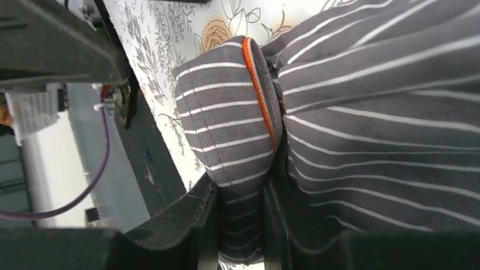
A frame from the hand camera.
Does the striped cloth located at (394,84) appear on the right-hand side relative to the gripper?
yes
